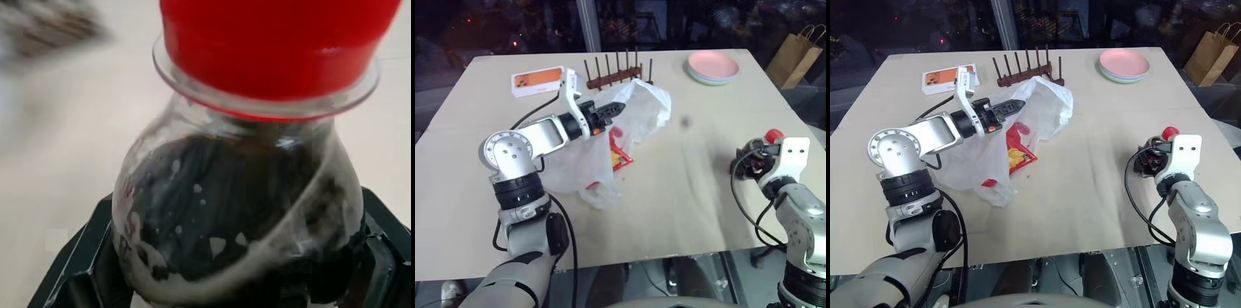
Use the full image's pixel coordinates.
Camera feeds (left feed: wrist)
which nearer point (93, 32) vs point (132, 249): point (132, 249)
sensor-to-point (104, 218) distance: 7.0 centimetres
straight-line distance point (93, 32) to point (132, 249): 36.9 centimetres
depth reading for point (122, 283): 6.8 centimetres
